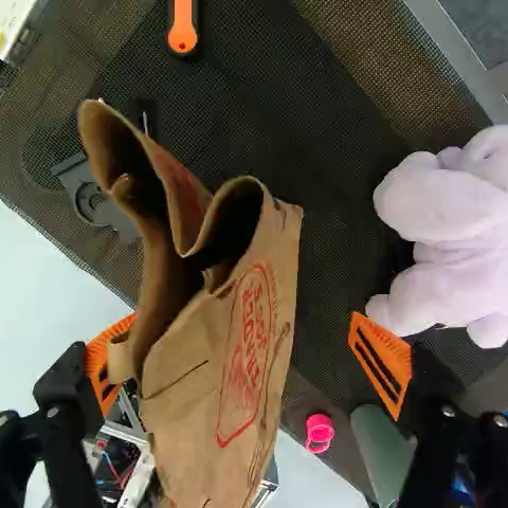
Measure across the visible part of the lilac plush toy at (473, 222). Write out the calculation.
Actual size ≈ 24.6 cm
Edges: (467, 329), (479, 133)
Size in pixels = √((479 − 467)² + (329 − 133)²) = 196 px
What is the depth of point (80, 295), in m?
1.140
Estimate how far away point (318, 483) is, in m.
1.441
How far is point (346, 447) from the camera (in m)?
0.546
